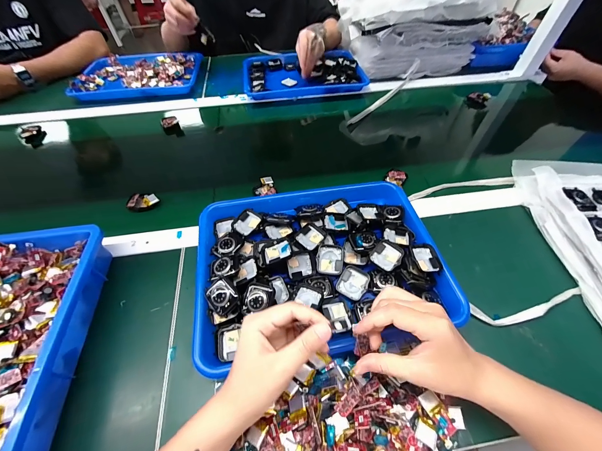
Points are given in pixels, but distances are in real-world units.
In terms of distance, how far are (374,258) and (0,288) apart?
19.16 inches

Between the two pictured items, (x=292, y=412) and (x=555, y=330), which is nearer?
(x=292, y=412)

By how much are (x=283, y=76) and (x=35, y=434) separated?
84.3cm

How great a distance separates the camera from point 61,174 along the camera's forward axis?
1192mm

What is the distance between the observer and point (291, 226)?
0.399 meters

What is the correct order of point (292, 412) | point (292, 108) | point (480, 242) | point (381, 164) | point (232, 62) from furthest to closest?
1. point (381, 164)
2. point (232, 62)
3. point (292, 108)
4. point (480, 242)
5. point (292, 412)

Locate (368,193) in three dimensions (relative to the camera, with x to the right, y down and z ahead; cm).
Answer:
(11.6, -5.5, 45.0)

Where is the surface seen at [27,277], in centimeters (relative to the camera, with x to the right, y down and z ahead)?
(-35.5, 6.7, 34.2)

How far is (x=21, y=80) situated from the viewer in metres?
0.757

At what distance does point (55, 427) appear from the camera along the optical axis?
0.287 m

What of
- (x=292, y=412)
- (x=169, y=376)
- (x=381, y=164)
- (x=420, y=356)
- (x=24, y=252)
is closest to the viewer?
(x=420, y=356)

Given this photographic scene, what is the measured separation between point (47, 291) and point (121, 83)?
68.2 cm

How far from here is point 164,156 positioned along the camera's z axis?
147.6 centimetres

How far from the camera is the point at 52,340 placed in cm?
27.7

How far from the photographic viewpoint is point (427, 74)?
735 millimetres

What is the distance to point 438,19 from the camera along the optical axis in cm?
65.4

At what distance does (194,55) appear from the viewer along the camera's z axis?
2.782 feet

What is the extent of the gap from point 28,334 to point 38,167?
1.170 metres

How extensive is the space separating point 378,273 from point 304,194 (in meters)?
0.179

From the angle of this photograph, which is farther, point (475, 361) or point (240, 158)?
point (240, 158)

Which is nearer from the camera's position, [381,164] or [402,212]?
[402,212]

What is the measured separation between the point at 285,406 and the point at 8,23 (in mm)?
1352

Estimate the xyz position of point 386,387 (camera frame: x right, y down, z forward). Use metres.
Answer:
(0.095, 0.181, 0.294)
